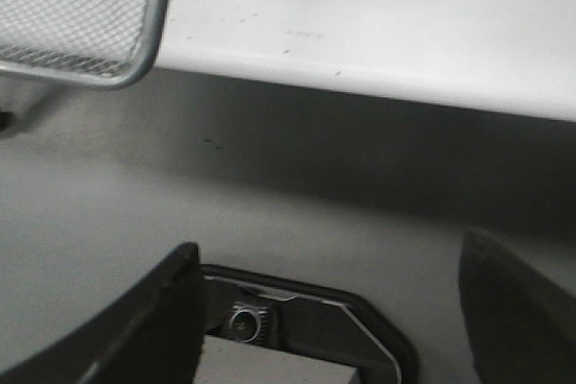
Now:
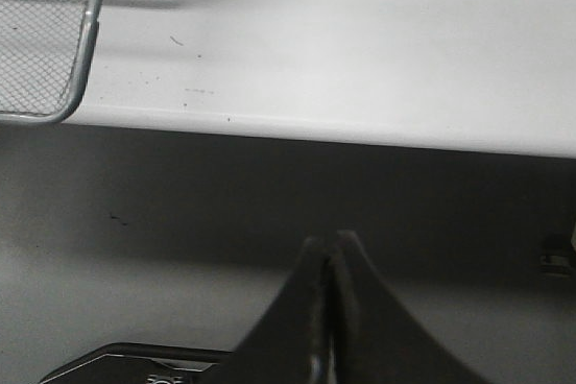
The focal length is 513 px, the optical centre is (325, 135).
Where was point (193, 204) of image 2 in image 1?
[283, 133]
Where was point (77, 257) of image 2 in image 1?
[172, 176]
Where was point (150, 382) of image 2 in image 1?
[235, 310]
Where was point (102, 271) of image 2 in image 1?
[195, 192]
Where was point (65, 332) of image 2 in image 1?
[160, 246]
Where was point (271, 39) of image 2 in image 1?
out of view
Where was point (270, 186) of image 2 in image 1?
[363, 121]
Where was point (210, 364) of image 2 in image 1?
[296, 295]
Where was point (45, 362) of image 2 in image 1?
[142, 272]
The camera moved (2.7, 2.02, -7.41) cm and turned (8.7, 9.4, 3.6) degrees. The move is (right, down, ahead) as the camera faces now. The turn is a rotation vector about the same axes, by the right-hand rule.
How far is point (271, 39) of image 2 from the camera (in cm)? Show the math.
Same point in image 1: out of view, so can't triangulate
Depth ≈ 36.7 cm
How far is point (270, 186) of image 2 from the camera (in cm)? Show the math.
Same point in image 1: (363, 121)
Lens distortion: small
Corrected for the turn = (363, 121) rotated by (-8.7, -9.4, -3.6) degrees = (280, 200)
Shift in y = 200 - 186 = 14 px
Pixels from centre = 200 - 135 = 65 px
Depth = (focal length * move down - pixels from centre * move ahead) / shift = (513 * 2.02 - 65 * (-7.41)) / 14 = (1036.26 - (-481.65)) / 14 = 1517.91 / 14 = 108.4 cm
